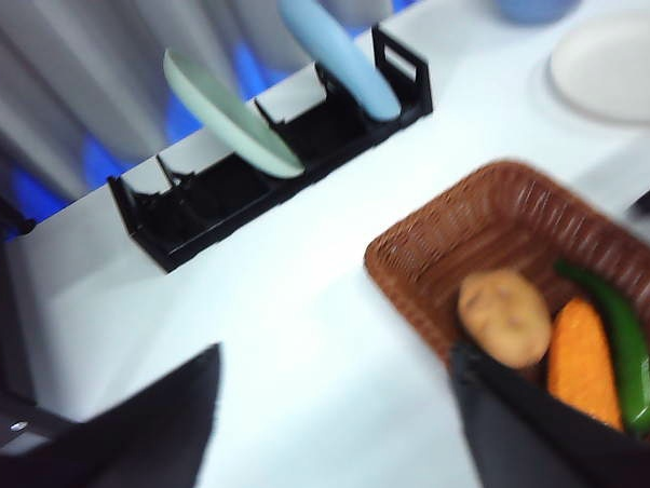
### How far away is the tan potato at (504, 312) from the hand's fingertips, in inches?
Approximately 11.9 inches.

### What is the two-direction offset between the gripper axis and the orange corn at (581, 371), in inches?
7.3 inches right and 5.5 inches down.

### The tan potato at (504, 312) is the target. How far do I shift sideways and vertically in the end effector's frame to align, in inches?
5.4 inches right and 4.3 inches down.

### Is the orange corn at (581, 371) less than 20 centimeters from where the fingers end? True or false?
false

